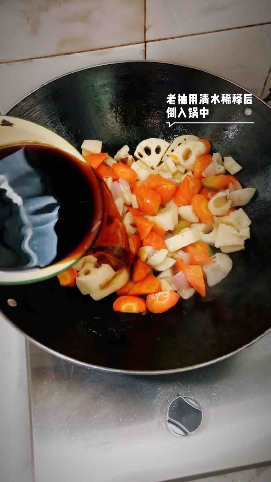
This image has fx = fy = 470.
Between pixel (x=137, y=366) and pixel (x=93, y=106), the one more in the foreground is pixel (x=137, y=366).
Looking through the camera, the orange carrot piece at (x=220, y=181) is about 498 mm away.
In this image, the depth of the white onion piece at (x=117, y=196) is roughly 505 mm.
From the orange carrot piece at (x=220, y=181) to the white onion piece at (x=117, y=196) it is 111 mm.
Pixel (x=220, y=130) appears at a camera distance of 511 mm.
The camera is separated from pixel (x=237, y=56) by 535 mm.
